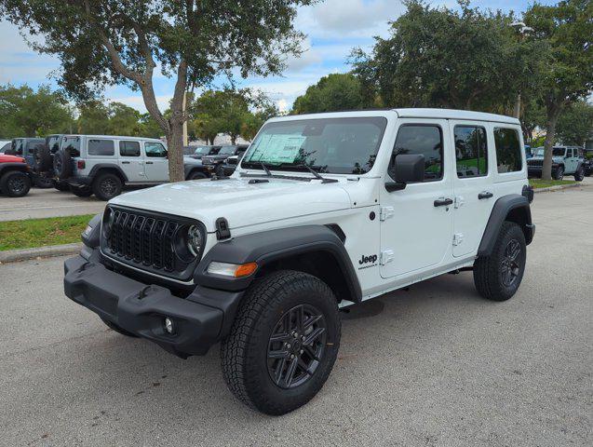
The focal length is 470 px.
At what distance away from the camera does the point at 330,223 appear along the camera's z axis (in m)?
3.05

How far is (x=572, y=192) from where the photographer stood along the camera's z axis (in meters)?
18.9

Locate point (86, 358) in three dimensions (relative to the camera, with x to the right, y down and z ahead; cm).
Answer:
(-161, 103, 356)

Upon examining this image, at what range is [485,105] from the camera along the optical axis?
18375mm

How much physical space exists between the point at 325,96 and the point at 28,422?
3480 cm

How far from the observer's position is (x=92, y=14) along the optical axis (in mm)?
9375

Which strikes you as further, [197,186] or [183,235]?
[197,186]

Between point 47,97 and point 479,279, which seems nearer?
point 479,279

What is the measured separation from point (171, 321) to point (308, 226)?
3.20ft

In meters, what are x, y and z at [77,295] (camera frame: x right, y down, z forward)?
(-1.44, 0.47, 3.06)

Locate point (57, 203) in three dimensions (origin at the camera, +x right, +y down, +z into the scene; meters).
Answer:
(-6.43, -0.54, 12.54)

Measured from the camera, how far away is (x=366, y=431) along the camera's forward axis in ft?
8.77

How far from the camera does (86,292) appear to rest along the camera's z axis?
118 inches

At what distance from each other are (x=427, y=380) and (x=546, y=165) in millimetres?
22631

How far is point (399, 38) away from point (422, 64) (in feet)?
4.55

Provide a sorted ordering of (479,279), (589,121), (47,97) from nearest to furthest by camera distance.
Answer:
(479,279) → (47,97) → (589,121)

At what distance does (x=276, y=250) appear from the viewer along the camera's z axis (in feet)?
8.45

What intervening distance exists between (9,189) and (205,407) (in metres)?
13.3

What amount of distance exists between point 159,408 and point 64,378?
847 mm

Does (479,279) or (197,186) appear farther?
(479,279)

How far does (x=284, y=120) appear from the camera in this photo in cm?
427

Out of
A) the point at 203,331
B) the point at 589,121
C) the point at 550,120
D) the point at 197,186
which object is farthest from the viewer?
the point at 589,121

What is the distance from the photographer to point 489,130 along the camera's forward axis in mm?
4551
